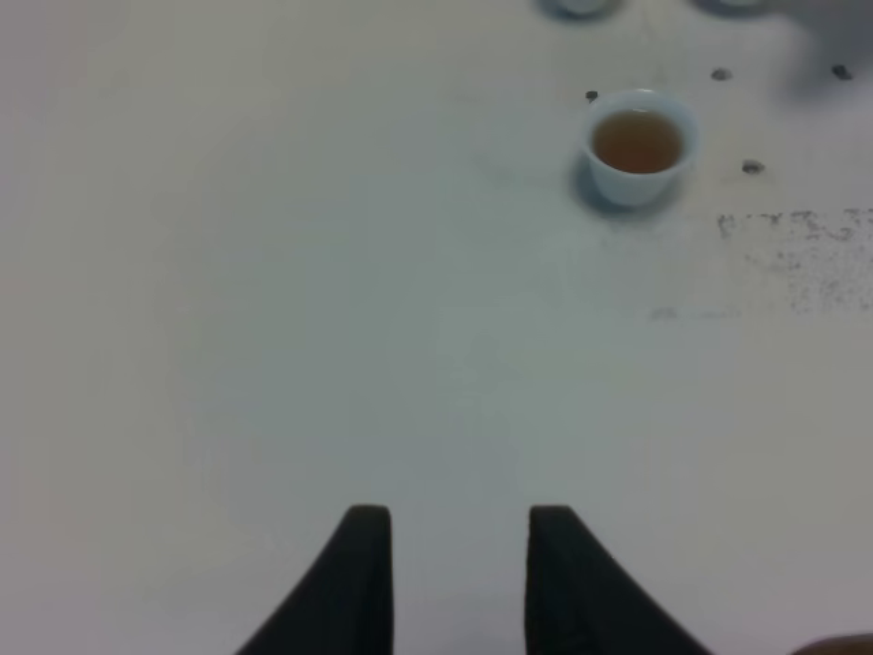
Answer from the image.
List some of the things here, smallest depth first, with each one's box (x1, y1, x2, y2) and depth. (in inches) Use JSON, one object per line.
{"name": "small white cup", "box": [584, 90, 700, 207], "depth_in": 15.9}
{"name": "brown object", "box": [592, 111, 683, 175], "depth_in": 16.4}

